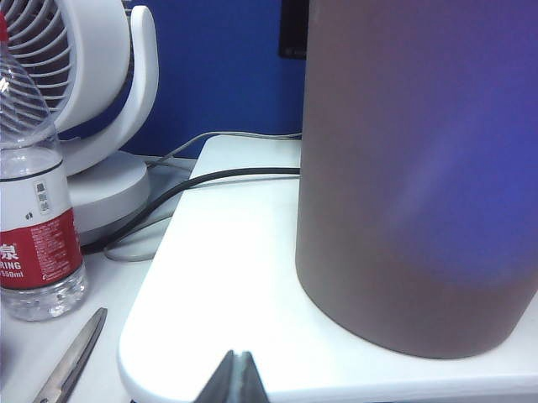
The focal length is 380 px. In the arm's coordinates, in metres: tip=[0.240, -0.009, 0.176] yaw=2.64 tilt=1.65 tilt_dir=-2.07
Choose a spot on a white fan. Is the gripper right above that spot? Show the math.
White fan: at (92, 92)
Where the gripper would land: below the image
Gap right in the image ≈ -0.159 m
Gap up in the image ≈ 0.287 m
Image right, in the arm's axes = (cos(yaw), sin(yaw)) = (cos(2.64), sin(2.64)) = (-0.877, 0.481)
Image up, in the arm's axes = (-sin(yaw), cos(yaw)) = (-0.481, -0.877)
Move = gap right × image right + gap up × image up = -0.159 × (-0.877, 0.481) + 0.287 × (-0.481, -0.877) = (0.001, -0.328) m
Target = tip + move = (0.240, -0.009) + (0.001, -0.328) = (0.241, -0.337) m
Length of the move = √(0.001² + (-0.328)²) = 0.328 m
Lined up (within 0.02 m)? 0.328 ≥ 0.02, so no
